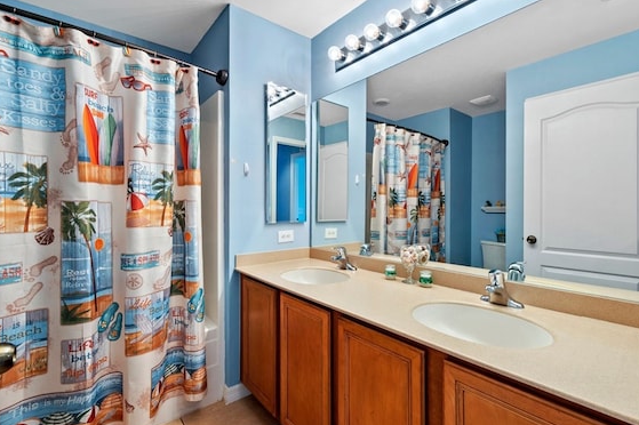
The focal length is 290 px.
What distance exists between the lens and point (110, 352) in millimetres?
1575

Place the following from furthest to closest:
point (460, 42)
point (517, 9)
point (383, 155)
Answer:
point (383, 155), point (460, 42), point (517, 9)

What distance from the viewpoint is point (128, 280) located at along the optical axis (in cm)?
157

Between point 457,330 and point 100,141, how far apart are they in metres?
1.88

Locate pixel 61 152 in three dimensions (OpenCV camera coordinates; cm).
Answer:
(-118, -28, 142)

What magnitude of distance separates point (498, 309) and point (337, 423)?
795 mm

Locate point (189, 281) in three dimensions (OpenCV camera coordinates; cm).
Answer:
(-76, 40, 179)

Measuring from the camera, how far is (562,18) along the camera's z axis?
3.44ft

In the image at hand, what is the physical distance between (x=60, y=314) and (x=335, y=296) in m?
1.26

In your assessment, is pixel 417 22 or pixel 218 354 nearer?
pixel 417 22

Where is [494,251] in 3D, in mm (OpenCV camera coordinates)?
(781, 174, 1271)

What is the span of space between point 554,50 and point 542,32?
120 millimetres

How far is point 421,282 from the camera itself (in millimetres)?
1449

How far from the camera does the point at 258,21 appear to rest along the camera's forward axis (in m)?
2.00

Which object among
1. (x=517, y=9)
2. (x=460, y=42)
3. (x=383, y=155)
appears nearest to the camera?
(x=517, y=9)

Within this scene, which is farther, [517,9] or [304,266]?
[304,266]

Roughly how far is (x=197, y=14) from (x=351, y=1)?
104cm

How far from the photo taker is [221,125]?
1968mm

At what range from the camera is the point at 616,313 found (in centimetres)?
93

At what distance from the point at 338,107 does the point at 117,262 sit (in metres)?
1.63

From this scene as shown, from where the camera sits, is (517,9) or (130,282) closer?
(517,9)

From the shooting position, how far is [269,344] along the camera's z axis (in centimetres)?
166

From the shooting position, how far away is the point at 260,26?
2.01 metres
